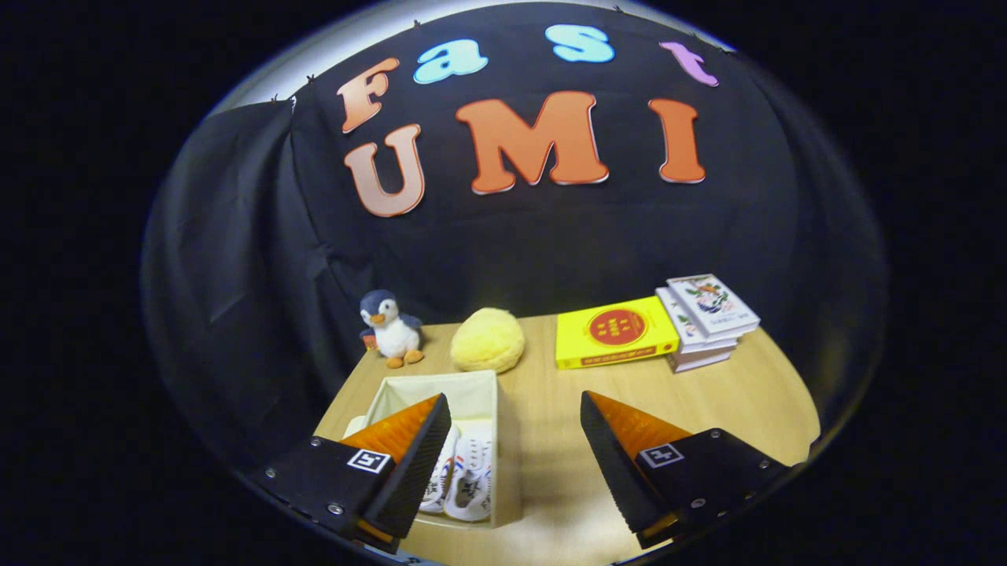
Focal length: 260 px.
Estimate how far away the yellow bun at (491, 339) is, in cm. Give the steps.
Real span ≈ 14.4 cm
Opposite edges: (453, 337), (524, 342)
Span in pixels = sqrt((524 - 453)^2 + (342 - 337)^2) = 71 px
Distance from the camera = focal length * real span / span in pixels = 260 * 14.4 / 71 = 52.7 cm
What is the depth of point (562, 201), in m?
0.612
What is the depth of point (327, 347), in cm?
81.4
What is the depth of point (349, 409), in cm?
46.9
